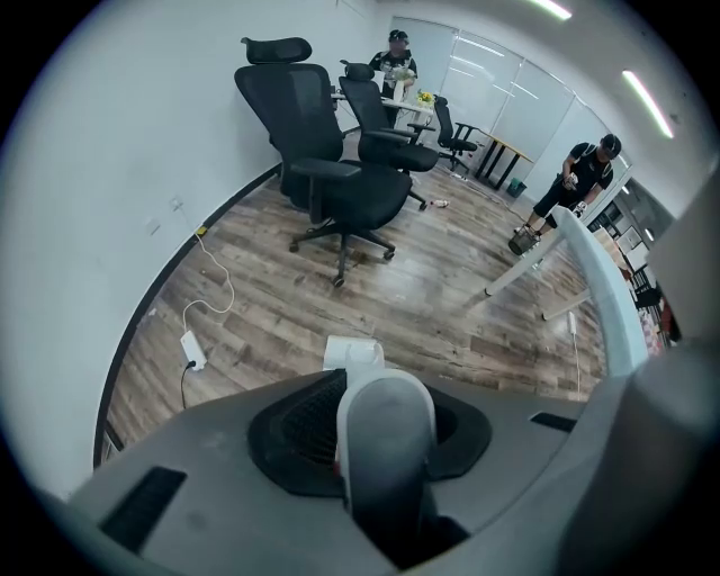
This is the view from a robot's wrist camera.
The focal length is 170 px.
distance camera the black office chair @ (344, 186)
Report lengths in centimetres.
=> 69.1 cm
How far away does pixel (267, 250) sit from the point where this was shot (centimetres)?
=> 101.8 cm
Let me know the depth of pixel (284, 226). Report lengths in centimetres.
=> 113.0 cm
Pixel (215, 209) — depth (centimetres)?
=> 105.4 cm
